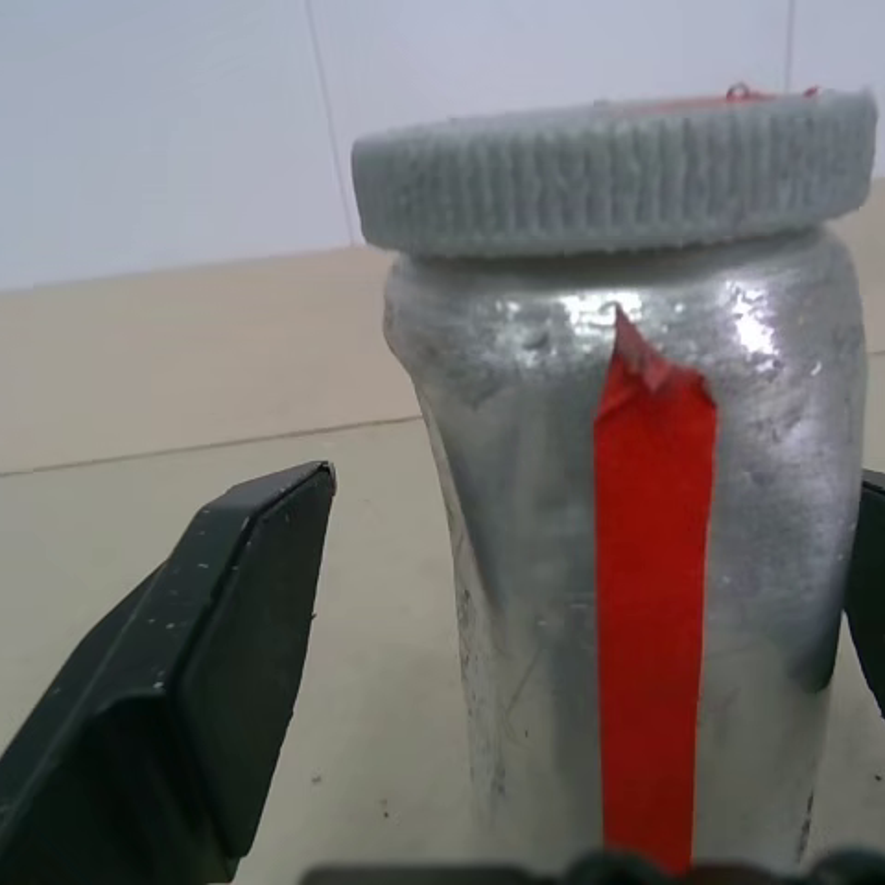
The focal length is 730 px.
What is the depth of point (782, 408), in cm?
6.2
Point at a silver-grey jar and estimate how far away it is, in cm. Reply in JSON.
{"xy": [736, 284], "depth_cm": 5.8}
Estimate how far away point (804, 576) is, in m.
0.067
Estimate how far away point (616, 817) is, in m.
0.072
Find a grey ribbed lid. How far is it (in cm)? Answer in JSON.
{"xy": [675, 174], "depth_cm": 5.3}
